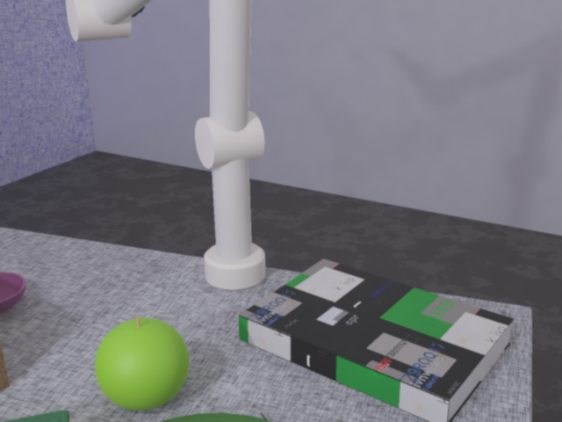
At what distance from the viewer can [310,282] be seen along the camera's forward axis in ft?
2.475

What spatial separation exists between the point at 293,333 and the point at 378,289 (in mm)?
129

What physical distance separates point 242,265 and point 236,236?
3.4 cm

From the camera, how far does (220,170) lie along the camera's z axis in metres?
0.757

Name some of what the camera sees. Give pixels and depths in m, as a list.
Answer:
- book (380, 338): 0.649 m

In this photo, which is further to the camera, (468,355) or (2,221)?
(2,221)

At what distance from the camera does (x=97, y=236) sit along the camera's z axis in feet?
9.925

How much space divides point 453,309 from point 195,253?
7.274ft

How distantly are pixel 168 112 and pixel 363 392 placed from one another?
133.16 inches

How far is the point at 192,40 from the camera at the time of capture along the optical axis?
3582 mm

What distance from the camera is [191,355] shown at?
2.225 feet

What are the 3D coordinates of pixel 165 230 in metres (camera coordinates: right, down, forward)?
(-0.532, 0.091, 3.069)

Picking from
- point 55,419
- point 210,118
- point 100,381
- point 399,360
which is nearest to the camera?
point 55,419

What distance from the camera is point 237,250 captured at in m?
0.794

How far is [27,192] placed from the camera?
354.7 centimetres

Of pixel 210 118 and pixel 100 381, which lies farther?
pixel 210 118

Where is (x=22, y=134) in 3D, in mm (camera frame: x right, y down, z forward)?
(-1441, -428, 3712)

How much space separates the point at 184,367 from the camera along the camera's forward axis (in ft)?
1.938
